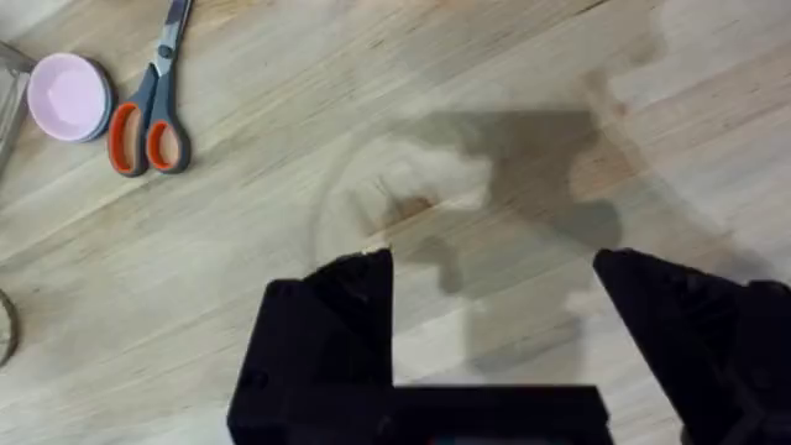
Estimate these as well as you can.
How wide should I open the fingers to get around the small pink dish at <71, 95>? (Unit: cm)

Approx. 8.6 centimeters

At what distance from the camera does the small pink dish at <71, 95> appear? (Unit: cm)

Approx. 42.2 centimeters

